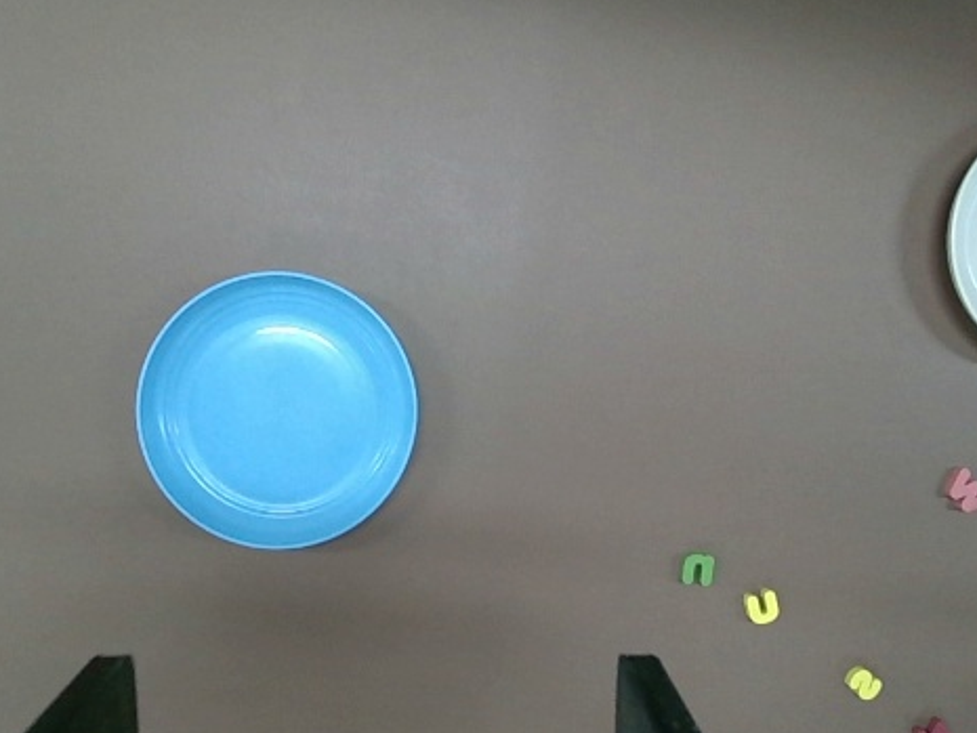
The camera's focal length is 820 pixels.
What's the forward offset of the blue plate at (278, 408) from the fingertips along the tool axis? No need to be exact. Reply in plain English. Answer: 43 cm more.
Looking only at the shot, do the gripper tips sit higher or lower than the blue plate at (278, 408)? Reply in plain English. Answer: The gripper tips are lower in the shot.
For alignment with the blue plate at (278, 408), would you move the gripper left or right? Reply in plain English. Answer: Pretty sure it's left.
